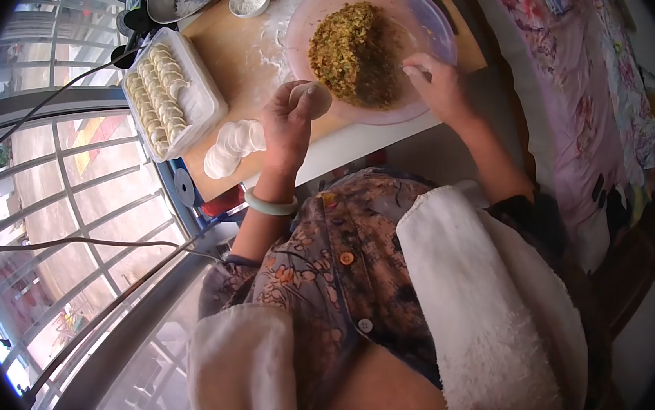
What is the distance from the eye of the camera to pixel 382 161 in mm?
1192

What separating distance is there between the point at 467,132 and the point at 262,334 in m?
0.33

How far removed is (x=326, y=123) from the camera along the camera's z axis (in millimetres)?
470

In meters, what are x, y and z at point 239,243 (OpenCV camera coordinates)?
(-0.123, 0.054, 0.321)

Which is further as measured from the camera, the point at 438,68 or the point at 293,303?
the point at 438,68

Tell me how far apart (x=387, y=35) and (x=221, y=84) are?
1.241ft

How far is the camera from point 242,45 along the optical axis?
42.6 cm

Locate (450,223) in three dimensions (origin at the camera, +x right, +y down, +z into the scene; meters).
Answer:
(0.086, 0.013, 0.154)

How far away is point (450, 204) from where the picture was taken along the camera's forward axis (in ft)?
0.52

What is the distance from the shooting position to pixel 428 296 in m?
0.14

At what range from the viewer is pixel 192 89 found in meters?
0.41

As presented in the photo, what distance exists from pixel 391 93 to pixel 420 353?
42.9cm

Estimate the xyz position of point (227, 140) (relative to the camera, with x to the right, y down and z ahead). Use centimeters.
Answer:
(-21.9, -14.0, 48.4)

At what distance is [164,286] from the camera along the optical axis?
0.49m

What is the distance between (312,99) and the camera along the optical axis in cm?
30.0

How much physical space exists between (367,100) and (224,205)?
46.1 cm

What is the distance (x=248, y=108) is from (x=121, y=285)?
2922mm

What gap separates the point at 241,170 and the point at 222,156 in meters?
0.06

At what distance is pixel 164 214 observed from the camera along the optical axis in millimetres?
1741
